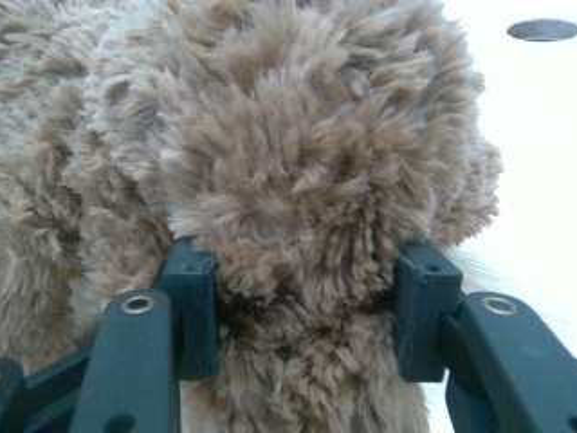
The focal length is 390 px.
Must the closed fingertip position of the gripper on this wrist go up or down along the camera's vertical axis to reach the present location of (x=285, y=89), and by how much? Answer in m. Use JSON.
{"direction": "up", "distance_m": 0.032}

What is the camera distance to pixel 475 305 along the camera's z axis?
71mm

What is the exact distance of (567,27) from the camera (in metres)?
0.324

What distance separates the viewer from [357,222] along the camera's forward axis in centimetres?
8.1

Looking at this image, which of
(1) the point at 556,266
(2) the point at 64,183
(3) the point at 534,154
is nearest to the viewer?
(2) the point at 64,183

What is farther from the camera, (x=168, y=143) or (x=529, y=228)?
(x=529, y=228)

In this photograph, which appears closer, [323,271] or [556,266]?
[323,271]

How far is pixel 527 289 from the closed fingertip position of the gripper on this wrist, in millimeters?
105

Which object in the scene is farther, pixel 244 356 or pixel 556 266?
pixel 556 266

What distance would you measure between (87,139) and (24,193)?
24mm

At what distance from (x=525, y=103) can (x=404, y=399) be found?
0.772ft

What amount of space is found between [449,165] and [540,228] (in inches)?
4.81

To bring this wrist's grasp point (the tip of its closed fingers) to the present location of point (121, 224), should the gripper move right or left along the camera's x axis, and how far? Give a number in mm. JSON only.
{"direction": "left", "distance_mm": 41}

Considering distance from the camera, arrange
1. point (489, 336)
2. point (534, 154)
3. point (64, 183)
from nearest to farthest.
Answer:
1. point (489, 336)
2. point (64, 183)
3. point (534, 154)

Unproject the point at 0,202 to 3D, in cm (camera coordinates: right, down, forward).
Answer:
(-7.5, -0.4, 9.6)

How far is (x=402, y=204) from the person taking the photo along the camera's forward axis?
0.082 metres

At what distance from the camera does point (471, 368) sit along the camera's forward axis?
68 mm

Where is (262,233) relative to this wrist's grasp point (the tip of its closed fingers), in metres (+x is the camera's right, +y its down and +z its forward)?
(-0.006, -0.003, -0.034)

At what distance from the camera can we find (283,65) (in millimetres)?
80

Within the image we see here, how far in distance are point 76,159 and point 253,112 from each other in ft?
0.160

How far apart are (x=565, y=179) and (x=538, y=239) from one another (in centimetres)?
4.5

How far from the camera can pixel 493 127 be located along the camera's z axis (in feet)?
0.786

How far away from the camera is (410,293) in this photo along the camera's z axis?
76 millimetres

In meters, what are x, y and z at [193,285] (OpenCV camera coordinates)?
(-0.018, 0.013, 0.072)

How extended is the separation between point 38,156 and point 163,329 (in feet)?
0.222

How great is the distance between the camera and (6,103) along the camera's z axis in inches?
4.34

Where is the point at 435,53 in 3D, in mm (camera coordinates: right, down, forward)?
(31, -34, 84)
